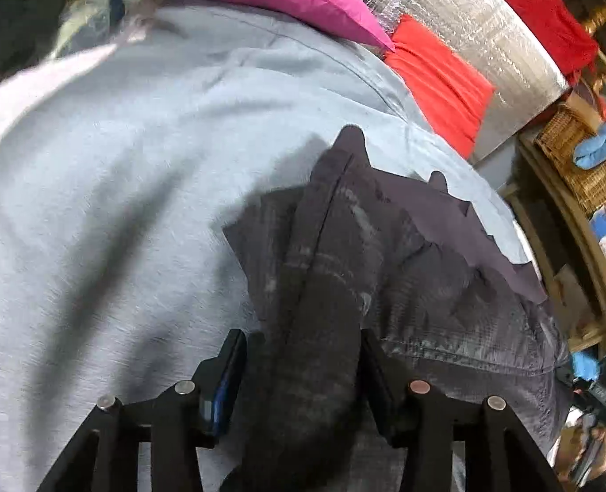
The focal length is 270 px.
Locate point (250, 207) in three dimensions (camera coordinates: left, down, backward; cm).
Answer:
(3.2, -2.4, -16.3)

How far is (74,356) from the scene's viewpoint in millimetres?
78

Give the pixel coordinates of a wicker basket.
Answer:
(596, 188)

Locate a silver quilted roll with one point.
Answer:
[475,28]

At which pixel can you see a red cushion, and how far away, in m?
[439,81], 0.610 m

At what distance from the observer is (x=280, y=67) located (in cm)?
33.8

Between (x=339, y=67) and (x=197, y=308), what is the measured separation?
422 mm

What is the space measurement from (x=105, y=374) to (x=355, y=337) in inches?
4.19

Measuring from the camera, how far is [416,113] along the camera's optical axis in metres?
0.508

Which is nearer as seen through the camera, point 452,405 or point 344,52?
point 452,405

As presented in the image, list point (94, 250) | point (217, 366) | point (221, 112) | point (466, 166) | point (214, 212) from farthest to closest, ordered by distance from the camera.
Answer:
point (466, 166) → point (221, 112) → point (214, 212) → point (94, 250) → point (217, 366)

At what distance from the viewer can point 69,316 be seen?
0.292 feet

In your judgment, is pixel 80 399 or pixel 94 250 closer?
pixel 80 399

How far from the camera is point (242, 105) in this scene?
0.799ft

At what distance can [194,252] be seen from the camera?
13.3 cm

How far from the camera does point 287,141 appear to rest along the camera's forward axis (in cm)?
22.7

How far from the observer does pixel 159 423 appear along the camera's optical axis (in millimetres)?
50

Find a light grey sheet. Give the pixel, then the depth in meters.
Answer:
[121, 192], 0.138 meters

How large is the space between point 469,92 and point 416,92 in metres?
0.231

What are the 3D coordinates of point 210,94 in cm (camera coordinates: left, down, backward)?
(9.4, -16.0, -24.0)

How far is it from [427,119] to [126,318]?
2.505 ft
